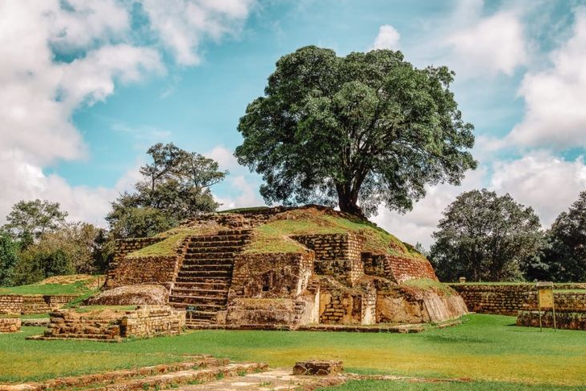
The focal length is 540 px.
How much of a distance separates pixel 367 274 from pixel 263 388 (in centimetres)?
1145

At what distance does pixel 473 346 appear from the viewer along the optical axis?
10331mm

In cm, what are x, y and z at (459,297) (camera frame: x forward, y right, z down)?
(2062, 643, 394)

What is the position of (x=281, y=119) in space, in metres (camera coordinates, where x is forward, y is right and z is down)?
(24.29, -0.51, -3.44)

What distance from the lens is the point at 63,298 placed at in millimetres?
20243

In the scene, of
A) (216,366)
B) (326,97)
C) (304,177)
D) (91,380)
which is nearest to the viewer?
(91,380)

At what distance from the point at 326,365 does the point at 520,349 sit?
4832 millimetres

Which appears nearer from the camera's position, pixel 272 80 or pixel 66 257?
pixel 272 80

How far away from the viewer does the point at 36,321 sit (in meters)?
14.4

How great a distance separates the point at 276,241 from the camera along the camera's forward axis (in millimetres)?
16657

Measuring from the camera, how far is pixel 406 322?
594 inches

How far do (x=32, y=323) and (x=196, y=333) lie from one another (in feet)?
16.8

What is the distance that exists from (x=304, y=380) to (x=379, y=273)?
11.0m

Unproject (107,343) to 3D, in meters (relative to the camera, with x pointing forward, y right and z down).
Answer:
(10.37, -3.59, 2.85)

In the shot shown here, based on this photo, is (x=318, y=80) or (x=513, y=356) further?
(x=318, y=80)

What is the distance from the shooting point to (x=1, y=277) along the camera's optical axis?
37.4 meters

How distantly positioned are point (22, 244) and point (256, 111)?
3052 centimetres

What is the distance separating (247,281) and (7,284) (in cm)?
2904

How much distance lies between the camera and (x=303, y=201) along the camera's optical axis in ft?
88.6

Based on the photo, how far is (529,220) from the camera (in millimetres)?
37198

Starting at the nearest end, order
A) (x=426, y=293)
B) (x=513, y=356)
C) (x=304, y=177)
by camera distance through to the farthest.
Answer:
(x=513, y=356) < (x=426, y=293) < (x=304, y=177)

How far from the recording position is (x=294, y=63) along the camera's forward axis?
23910 millimetres

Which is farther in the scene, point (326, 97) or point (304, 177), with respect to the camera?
point (304, 177)
